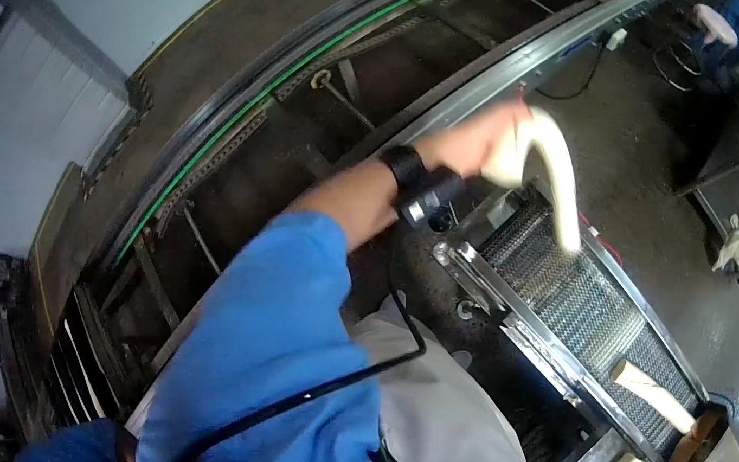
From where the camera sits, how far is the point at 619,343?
19.66 inches

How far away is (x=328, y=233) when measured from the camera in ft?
0.999

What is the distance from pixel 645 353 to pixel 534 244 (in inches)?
14.08

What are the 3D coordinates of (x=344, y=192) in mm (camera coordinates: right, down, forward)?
(-25, -38, 329)

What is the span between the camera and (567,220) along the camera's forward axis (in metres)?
0.495

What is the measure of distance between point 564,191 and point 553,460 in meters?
0.731

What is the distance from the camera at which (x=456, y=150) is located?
1.191 ft

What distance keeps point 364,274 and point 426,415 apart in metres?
1.146

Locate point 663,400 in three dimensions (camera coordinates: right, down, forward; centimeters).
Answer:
(60.9, 36.8, 43.1)

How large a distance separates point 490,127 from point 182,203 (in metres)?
0.870

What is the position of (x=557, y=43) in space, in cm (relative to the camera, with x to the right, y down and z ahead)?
(44.0, -48.5, 63.9)

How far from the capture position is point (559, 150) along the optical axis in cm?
43.2

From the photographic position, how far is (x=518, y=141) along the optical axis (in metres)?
0.370

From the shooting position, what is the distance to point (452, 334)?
1.353 meters

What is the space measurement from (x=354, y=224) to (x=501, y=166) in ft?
0.625

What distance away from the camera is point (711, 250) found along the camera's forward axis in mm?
1094

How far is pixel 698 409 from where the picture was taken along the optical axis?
0.398m
